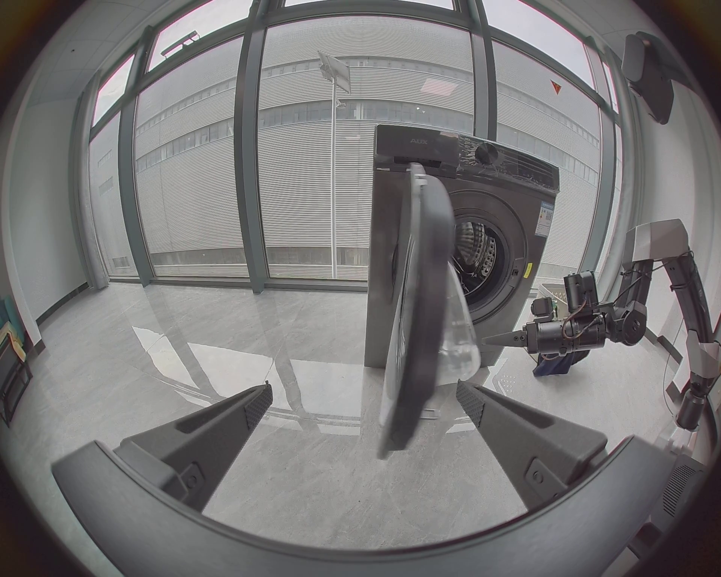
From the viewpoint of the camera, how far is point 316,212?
1.182 meters

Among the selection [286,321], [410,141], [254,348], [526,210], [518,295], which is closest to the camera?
[410,141]

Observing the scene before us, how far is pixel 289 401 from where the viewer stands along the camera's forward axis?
0.606 m

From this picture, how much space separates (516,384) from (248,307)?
148.0 centimetres

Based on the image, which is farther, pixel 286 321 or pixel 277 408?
pixel 286 321

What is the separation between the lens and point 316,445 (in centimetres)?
47.7

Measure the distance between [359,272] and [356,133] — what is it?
890 mm

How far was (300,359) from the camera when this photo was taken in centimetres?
79.1

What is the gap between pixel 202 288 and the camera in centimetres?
133.3

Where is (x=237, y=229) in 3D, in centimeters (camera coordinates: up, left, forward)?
(41.5, 86.7, 121.4)

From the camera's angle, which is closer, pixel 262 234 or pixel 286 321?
pixel 286 321

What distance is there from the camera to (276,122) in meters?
0.922

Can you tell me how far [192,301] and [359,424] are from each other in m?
1.384

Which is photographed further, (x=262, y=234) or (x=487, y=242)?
(x=262, y=234)

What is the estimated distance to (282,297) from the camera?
126.3cm

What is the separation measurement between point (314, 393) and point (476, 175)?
33.30 inches

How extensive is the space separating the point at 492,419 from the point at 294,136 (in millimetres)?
1404

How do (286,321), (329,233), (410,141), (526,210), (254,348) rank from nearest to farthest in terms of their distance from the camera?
(410,141) < (526,210) < (254,348) < (286,321) < (329,233)

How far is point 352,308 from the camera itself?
1.170m

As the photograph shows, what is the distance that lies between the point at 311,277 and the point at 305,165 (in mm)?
754

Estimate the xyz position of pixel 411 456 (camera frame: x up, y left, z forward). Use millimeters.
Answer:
(-490, -148, 447)

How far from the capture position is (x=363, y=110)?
886 mm

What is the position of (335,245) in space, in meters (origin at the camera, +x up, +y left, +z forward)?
(0.284, 0.159, 1.273)
